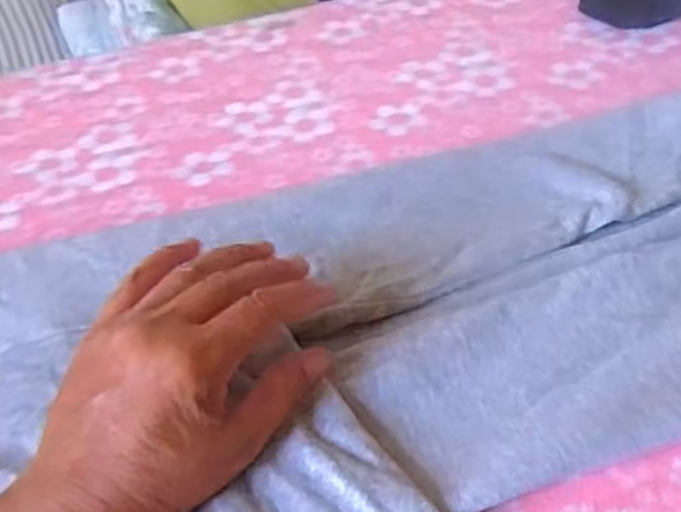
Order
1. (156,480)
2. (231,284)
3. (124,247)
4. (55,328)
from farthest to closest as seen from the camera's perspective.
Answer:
(124,247)
(55,328)
(231,284)
(156,480)

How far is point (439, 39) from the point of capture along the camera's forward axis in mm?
676

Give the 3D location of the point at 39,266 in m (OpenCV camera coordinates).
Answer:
(-0.168, 0.008, 0.480)

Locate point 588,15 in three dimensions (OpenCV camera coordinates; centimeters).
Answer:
(21.8, -20.9, 66.0)

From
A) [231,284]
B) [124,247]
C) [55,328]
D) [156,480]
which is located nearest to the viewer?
[156,480]

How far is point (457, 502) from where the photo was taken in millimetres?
315

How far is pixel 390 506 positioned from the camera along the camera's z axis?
12.41 inches

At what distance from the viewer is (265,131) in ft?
2.010

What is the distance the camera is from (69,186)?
600 mm

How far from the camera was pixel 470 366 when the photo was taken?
374 millimetres

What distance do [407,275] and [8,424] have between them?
21.1 cm

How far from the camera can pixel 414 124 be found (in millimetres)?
582

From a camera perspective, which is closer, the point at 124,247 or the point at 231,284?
the point at 231,284

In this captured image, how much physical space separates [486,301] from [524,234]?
0.058 m

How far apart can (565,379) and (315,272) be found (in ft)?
0.537

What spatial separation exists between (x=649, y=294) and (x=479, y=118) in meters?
0.234

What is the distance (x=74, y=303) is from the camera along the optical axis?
1.478 ft

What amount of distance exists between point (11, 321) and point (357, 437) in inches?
8.41

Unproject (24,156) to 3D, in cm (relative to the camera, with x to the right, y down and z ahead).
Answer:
(-23.4, -7.2, 64.5)

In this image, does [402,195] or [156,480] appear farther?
[402,195]

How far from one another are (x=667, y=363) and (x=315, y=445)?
17.0 centimetres

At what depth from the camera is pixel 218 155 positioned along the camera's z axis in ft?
1.960
